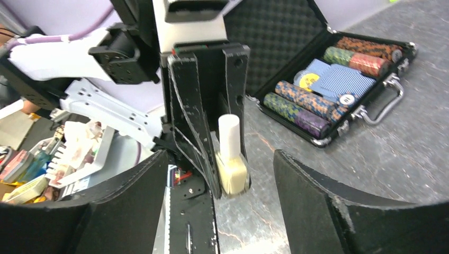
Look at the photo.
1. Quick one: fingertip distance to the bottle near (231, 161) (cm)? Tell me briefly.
It measures 3.4 cm.
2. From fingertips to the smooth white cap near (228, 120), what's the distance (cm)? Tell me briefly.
It's 3.0 cm.
